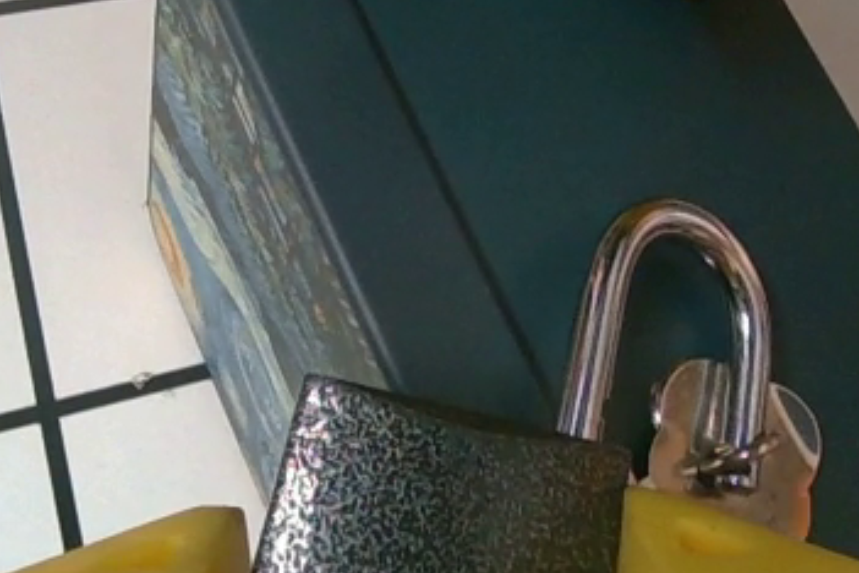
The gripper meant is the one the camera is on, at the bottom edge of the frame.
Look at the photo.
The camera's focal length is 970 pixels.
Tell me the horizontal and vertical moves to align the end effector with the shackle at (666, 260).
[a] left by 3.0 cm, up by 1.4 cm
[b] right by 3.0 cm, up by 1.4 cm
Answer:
b
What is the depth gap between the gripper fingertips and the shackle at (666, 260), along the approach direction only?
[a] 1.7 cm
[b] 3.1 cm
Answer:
b
